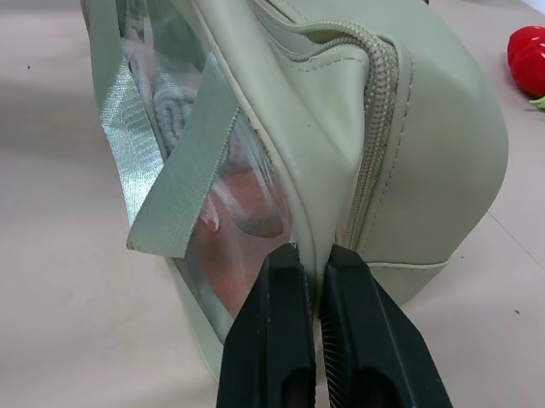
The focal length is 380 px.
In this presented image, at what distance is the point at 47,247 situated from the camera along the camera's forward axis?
208 mm

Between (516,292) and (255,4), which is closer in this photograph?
(255,4)

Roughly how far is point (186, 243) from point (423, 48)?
9.3 centimetres

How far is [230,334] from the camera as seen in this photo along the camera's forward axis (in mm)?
68

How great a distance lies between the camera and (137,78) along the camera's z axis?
189mm

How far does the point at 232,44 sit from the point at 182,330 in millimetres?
147

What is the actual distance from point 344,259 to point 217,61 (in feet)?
0.19

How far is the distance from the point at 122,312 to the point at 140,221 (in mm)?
81

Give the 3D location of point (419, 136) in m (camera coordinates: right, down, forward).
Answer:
(0.038, -0.017, 0.100)

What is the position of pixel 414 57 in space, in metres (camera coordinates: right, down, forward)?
(0.035, -0.036, 0.094)

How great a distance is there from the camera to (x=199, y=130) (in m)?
0.11

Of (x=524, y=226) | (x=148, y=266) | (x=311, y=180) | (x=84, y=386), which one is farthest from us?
(x=524, y=226)

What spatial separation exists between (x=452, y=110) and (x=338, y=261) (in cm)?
5.2

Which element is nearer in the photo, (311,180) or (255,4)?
(311,180)

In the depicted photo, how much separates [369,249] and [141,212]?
79mm

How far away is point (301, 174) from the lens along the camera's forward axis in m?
0.08

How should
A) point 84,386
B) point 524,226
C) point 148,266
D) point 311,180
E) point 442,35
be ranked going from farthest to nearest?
1. point 524,226
2. point 148,266
3. point 84,386
4. point 442,35
5. point 311,180

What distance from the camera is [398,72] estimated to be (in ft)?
0.30

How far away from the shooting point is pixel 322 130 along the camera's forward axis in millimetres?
90

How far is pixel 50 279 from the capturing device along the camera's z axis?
0.20 metres

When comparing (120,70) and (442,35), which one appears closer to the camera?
(442,35)

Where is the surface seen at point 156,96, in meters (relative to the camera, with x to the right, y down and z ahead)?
(-0.056, -0.052, 0.186)

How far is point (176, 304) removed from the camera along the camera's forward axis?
7.85 inches
